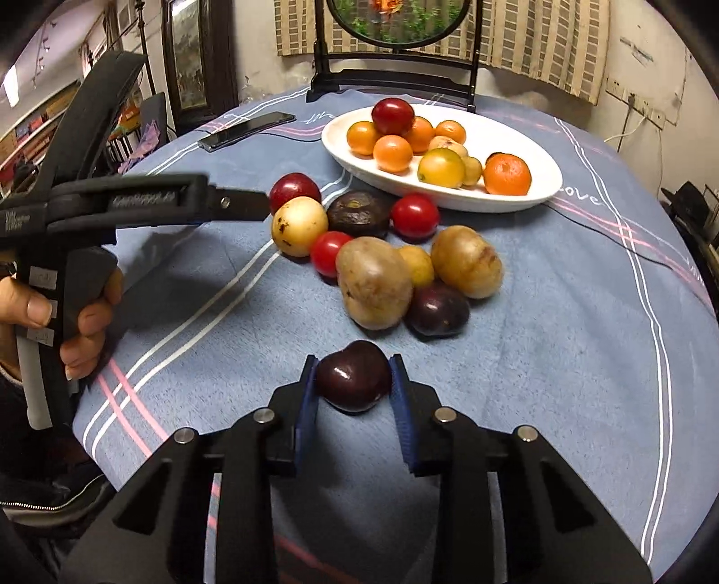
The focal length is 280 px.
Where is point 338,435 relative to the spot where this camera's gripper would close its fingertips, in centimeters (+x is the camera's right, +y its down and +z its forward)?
(-0.9, 2.5, -2.1)

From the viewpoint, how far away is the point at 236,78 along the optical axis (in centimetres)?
115.8

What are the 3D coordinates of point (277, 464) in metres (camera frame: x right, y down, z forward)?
(-0.021, 0.045, 0.061)

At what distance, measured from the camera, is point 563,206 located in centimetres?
21.6

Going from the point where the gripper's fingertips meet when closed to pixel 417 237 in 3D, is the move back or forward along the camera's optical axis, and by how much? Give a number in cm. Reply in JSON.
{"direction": "forward", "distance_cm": 5.2}

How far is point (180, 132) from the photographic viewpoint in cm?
140.8

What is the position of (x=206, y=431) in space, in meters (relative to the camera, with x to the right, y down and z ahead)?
(-0.067, 0.062, 0.099)

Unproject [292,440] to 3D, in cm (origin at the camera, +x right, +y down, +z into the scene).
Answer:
(-1.8, 4.1, 6.8)

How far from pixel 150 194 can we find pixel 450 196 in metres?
0.173

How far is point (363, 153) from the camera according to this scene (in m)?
0.254

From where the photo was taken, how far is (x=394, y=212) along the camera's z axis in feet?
0.594

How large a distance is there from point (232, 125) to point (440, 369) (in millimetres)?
497

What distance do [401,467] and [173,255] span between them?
0.213 m

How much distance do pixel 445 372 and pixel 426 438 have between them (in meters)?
0.061

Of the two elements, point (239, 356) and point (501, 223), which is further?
point (501, 223)

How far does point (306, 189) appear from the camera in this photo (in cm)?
18.4

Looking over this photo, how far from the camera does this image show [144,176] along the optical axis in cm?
8.0

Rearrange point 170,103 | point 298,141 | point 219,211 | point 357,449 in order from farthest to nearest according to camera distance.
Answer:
point 170,103
point 298,141
point 219,211
point 357,449

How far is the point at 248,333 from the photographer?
0.466 ft

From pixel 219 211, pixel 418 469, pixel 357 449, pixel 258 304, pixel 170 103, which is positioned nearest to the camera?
pixel 418 469

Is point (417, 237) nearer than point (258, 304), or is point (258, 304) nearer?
point (258, 304)

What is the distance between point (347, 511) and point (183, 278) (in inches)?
6.89

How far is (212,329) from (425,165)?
0.189 meters

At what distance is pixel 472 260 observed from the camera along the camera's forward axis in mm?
127

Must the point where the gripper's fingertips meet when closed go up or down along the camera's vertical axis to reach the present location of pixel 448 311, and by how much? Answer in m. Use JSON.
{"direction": "up", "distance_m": 0.028}

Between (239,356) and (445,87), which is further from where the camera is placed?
(445,87)

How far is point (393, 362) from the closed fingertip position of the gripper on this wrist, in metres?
0.024
